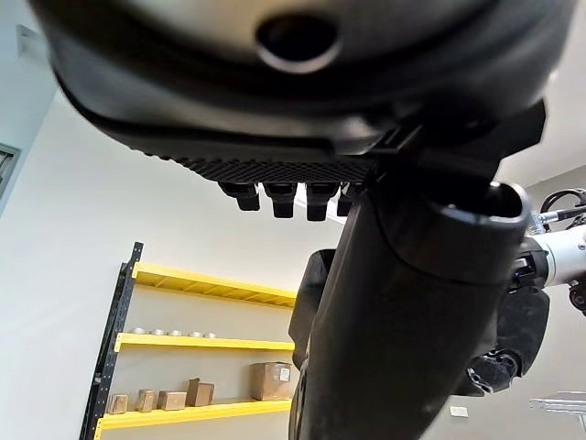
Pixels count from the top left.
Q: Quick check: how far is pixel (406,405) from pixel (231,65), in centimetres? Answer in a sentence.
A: The direct distance between pixel (406,405) and pixel (231,65) works out to 9.4 centimetres.
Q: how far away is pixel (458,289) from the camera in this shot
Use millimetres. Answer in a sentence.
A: Looking through the camera, pixel (458,289) is about 65 millimetres away.
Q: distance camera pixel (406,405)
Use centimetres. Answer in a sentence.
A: The estimated depth of pixel (406,405) from the camera is 7.9 centimetres.
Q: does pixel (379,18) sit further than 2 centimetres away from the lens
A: Yes.
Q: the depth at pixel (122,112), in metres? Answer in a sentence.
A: Pixel (122,112) sits 0.055 metres from the camera.
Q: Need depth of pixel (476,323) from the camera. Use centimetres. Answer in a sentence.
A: From the viewpoint of this photo, pixel (476,323) is 6.8 centimetres away.
